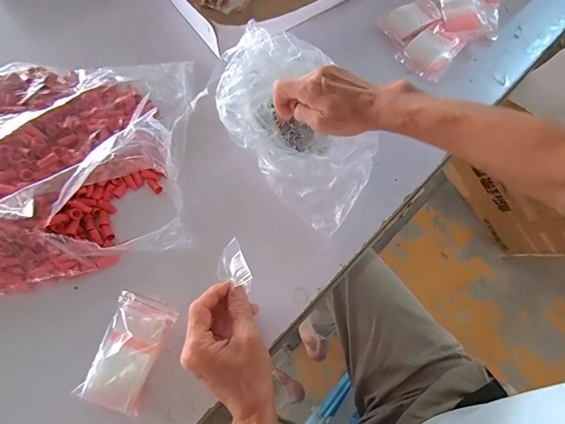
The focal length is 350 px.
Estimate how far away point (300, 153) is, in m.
0.431
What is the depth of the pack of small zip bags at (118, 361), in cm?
37.2
